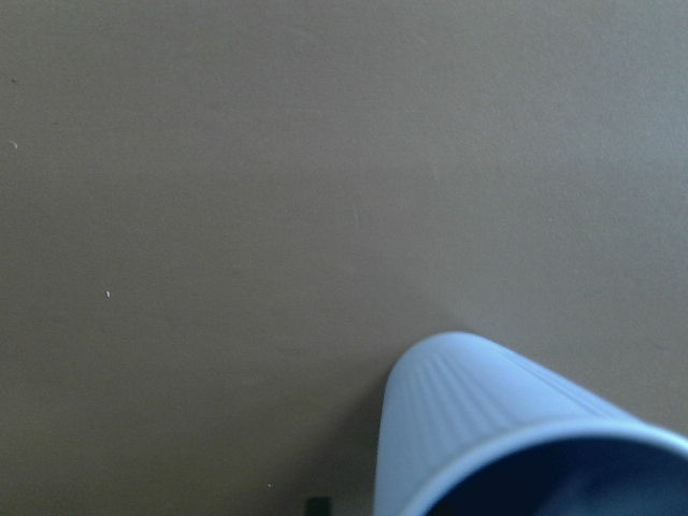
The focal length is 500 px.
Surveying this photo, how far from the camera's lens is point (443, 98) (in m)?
0.196

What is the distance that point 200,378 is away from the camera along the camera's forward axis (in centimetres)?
20.0

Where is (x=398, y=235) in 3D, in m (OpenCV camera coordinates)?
(0.022, -0.010, 0.200)

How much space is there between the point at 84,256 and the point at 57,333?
0.107 ft

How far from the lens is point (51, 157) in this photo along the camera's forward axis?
7.43 inches

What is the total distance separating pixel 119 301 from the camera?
0.196 metres

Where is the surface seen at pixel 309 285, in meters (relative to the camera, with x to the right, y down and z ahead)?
(-0.014, 0.010, 0.200)

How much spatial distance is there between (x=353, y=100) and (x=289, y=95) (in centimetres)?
2.5

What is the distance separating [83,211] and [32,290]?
0.121 ft

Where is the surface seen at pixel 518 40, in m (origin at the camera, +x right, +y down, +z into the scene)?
(0.068, -0.087, 0.196)

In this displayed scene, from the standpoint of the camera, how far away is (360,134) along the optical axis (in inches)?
7.70

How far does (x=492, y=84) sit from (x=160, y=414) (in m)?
0.186

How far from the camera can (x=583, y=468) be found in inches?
8.09

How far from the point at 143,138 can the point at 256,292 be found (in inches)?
2.87

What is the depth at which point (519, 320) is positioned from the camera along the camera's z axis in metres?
0.207

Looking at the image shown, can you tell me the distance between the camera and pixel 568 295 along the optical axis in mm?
207

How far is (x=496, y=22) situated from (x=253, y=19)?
0.094 m

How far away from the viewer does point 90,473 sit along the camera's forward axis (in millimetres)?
201
